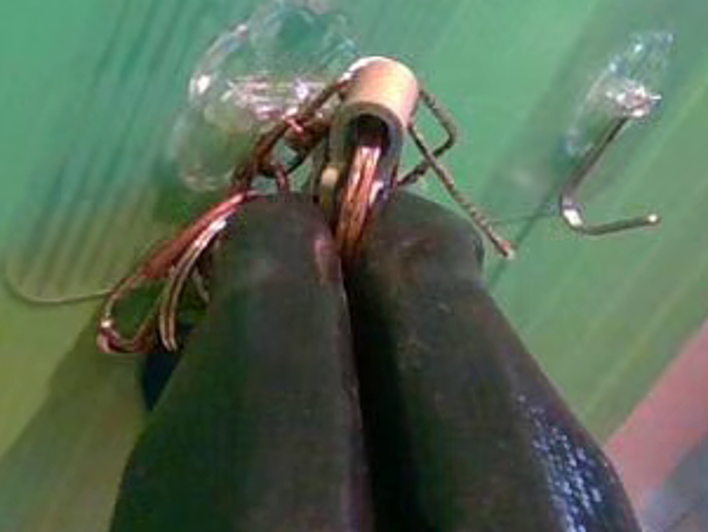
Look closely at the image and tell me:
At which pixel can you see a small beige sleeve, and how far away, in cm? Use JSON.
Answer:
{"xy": [377, 107], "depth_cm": 9.8}

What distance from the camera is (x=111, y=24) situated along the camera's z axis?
8.7 cm

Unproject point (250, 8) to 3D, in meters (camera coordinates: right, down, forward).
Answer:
(-0.011, -0.027, 0.099)

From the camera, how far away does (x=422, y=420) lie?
0.068m

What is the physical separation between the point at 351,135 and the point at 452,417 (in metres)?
0.043

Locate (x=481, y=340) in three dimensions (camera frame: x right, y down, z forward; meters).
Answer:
(0.009, 0.005, 0.074)

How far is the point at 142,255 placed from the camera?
0.375 feet

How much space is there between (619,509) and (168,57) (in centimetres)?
5.9

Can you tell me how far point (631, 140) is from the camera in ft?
0.665

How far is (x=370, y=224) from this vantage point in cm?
9.8

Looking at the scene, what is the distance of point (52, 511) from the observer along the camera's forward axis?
0.460 ft

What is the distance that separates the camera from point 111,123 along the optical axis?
0.096 metres

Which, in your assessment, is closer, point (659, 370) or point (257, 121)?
point (257, 121)

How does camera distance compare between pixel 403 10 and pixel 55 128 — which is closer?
pixel 55 128

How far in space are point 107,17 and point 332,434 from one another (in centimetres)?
4.6

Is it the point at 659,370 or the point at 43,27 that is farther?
the point at 659,370

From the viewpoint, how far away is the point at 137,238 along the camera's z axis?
0.366 feet

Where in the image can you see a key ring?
(292, 165)

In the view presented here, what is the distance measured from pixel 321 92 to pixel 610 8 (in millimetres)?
70
